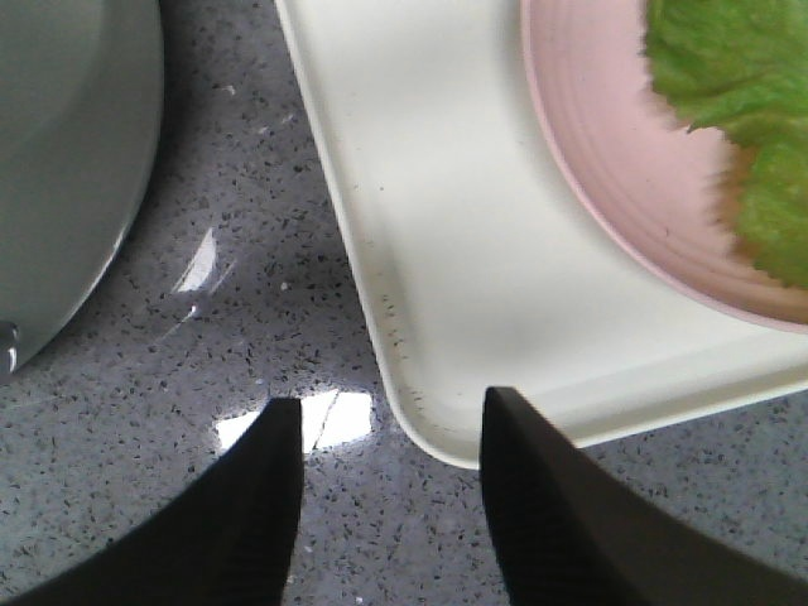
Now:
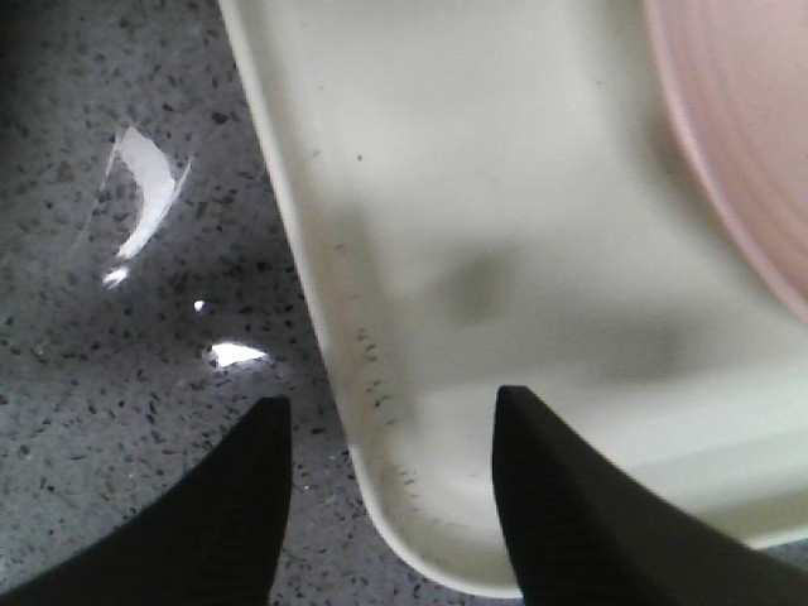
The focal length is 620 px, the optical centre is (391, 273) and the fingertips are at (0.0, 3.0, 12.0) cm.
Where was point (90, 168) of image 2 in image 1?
[219, 200]
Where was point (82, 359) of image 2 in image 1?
[206, 320]
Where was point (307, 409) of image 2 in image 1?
[349, 352]
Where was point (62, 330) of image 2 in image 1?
[195, 301]
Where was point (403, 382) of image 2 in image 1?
[412, 333]
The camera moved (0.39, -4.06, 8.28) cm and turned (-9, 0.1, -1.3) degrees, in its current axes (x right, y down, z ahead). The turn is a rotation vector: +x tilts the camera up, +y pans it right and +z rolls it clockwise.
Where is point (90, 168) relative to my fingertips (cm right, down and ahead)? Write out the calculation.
In image 1: (219, 200)
Lens distortion: small
With the camera's turn undone = (219, 200) rotated by (9, -0.1, 1.3) degrees = (215, 94)
Parallax in x = 215 − 90 = 125 px
Pixels from centre = 215 − 391 = -176 px
Depth = (focal length × move right − pixels from centre × move ahead) ÷ parallax = (620 × 0.39 − (-176) × 8.28) ÷ 125 = (241.8 − (-1457.28)) ÷ 125 = 1699.08 ÷ 125 = 13.6 cm
Right of the camera = (x − centre x) × depth ÷ focal length = (90 − 391) × 13.6 ÷ 620 = -6.6 cm
Down from the camera = (y − centre y) × depth ÷ focal length = (168 − 273) × 13.6 ÷ 620 = -2.3 cm
Offset = (right, down, depth) − fingertips = (-6.6, -2.3, 13.6) − (0.0, 3.0, 12.0) = (-6.6, -5.3, 1.6) cm
Is that point where the fingertips would close? no
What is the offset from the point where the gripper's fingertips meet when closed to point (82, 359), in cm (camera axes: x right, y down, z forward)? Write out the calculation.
In image 1: (206, 320)
Lens distortion: small
With the camera's turn undone = (206, 320) rotated by (9, -0.1, 1.3) degrees = (205, 218)
Parallax in y = 218 − 359 = -141 px
Pixels from centre = 218 − 273 = -55 px
Depth = (focal length × move down − pixels from centre × move ahead) ÷ parallax = (620 × (-4.06) − (-55) × 8.28) ÷ (-141) = (-2517.2 − (-455.4)) ÷ (-141) = -2061.8 ÷ (-141) = 14.6 cm
Right of the camera = (x − centre x) × depth ÷ focal length = (82 − 391) × 14.6 ÷ 620 = -7.3 cm
Down from the camera = (y − centre y) × depth ÷ focal length = (359 − 273) × 14.6 ÷ 620 = 2.0 cm
Offset = (right, down, depth) − fingertips = (-7.3, 2.0, 14.6) − (0.0, 3.0, 12.0) = (-7.3, -1.0, 2.6) cm
Is that point where the fingertips would close? no
